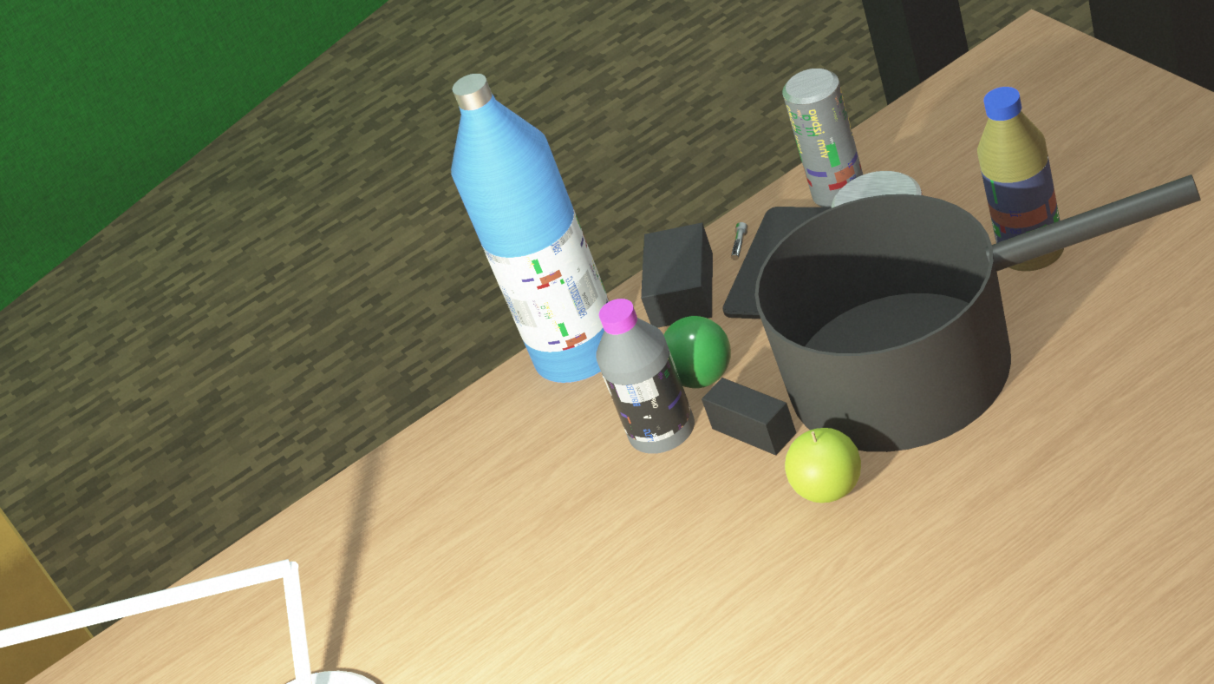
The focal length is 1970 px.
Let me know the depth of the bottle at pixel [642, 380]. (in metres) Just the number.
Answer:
1.66
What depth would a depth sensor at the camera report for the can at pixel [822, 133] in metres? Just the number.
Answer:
1.83
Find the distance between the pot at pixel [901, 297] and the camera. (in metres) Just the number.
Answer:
1.77
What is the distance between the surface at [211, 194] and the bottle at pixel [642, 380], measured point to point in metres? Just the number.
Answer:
2.51
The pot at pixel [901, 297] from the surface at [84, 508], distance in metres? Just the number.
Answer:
2.02
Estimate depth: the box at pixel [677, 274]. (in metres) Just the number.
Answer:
1.83
